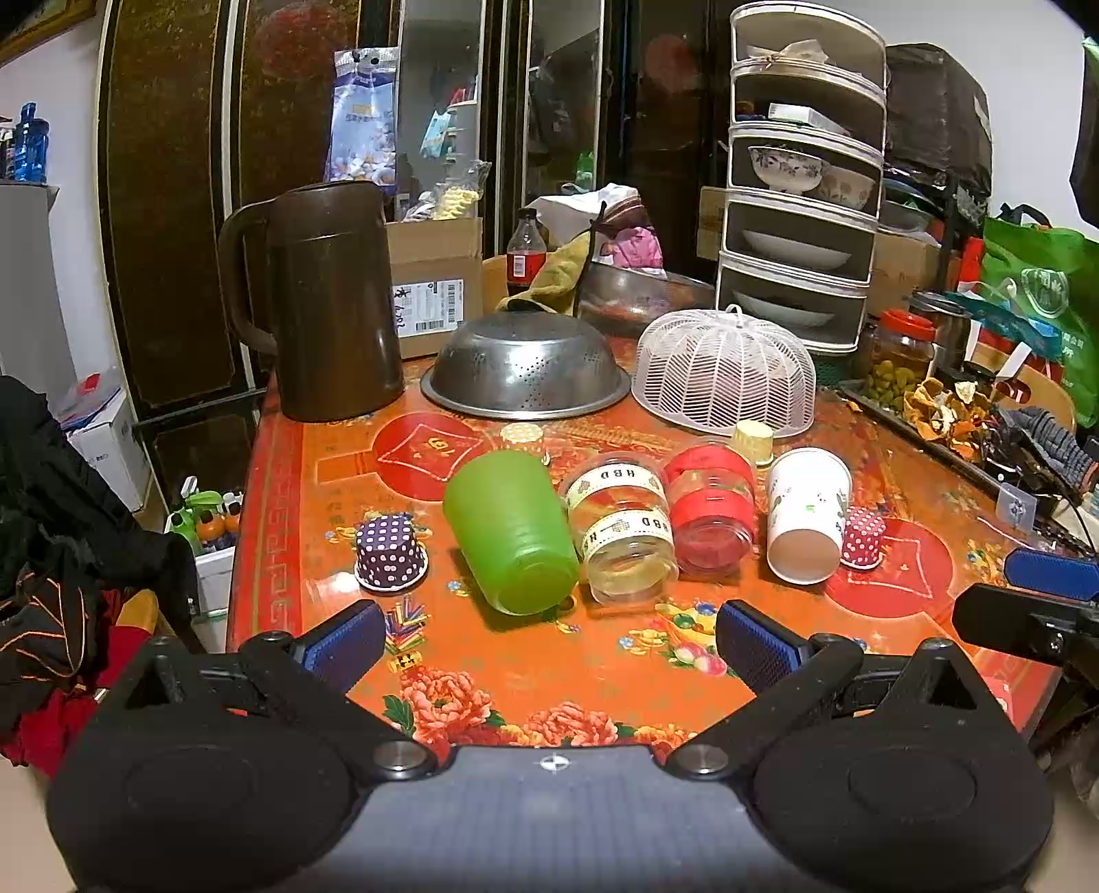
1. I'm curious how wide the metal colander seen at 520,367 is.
0.214 m
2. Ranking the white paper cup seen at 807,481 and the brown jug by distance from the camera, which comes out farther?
The brown jug
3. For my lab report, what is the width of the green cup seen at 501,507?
0.061 m
